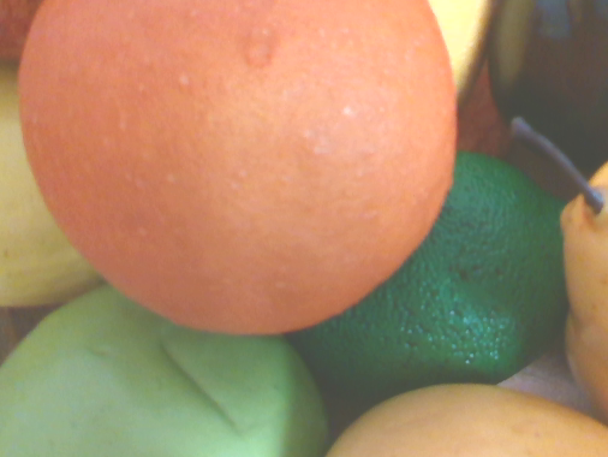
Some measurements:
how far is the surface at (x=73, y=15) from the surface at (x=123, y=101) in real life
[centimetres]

1.7 centimetres

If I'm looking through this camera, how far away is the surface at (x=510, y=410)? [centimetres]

14.0 centimetres

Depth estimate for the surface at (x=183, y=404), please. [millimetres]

143 millimetres

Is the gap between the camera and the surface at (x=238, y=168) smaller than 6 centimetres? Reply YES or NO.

NO

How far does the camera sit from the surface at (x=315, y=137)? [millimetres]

103 millimetres

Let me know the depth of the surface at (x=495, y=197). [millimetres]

161 millimetres

